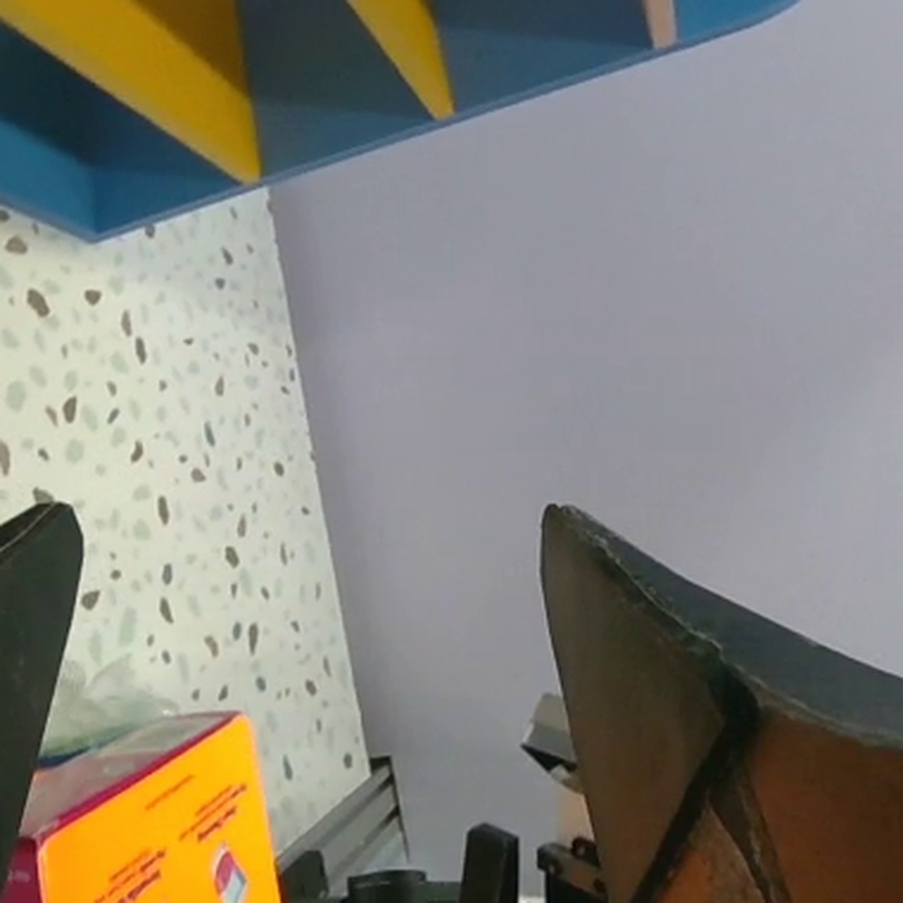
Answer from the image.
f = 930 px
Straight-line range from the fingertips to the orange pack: 14 cm.
